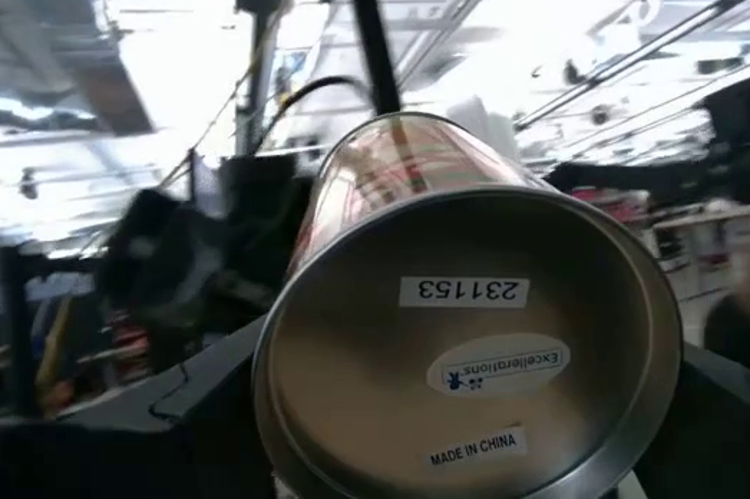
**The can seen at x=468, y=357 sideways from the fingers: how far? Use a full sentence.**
The horizontal offset in the image from the tool tip to the can seen at x=468, y=357 is 0.001 m to the right.

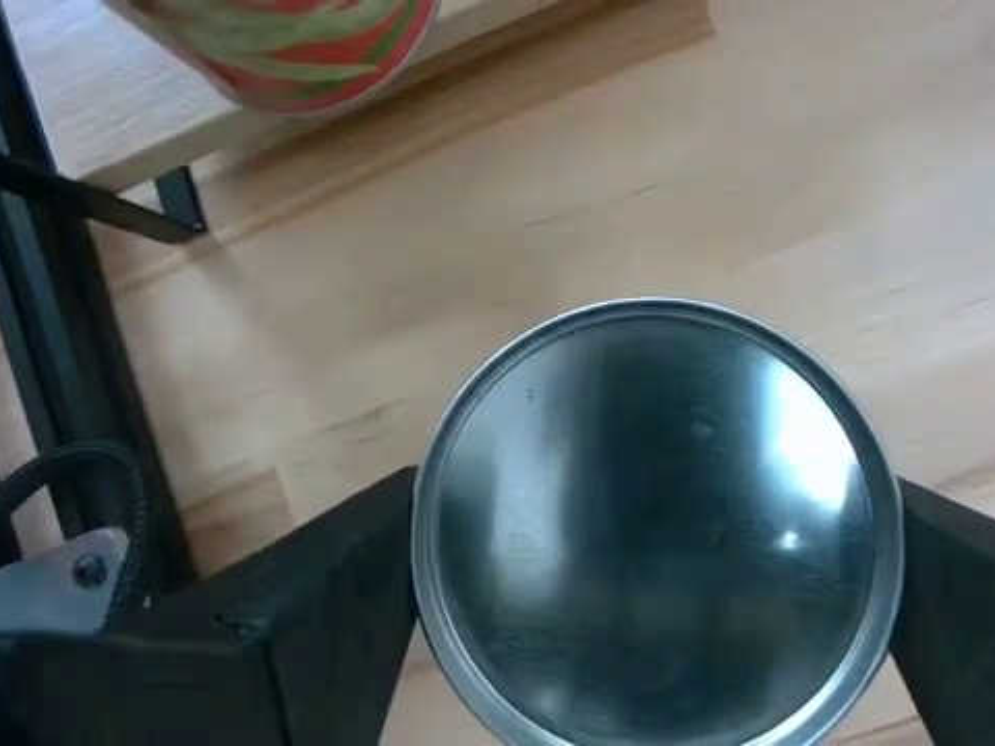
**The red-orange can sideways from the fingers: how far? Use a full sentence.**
The horizontal offset in the image from the tool tip to the red-orange can is 0.068 m to the left.

